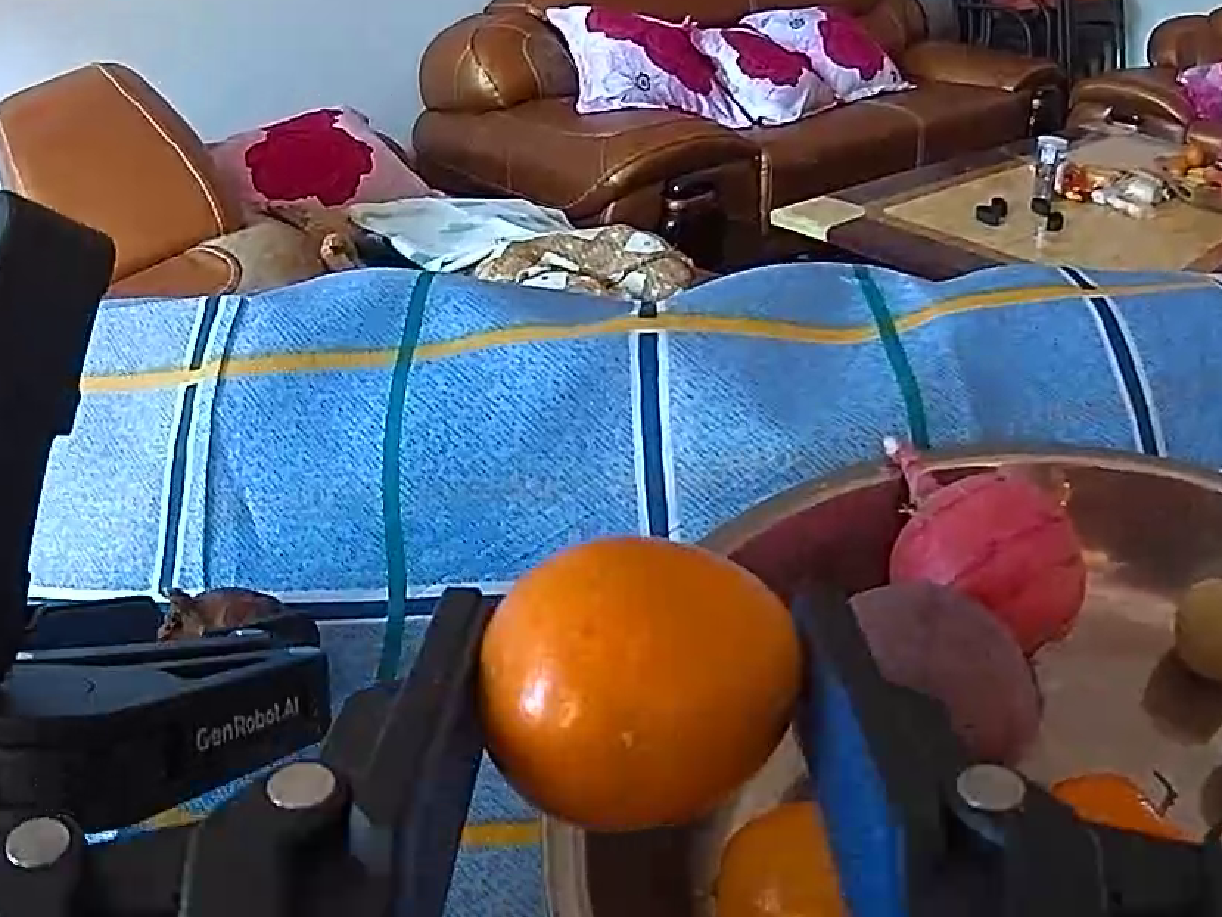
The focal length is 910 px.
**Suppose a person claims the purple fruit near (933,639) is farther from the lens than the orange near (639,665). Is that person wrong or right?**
Right

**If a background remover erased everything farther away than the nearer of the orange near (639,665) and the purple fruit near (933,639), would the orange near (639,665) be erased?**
No

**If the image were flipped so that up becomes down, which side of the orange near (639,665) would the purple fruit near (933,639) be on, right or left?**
Right

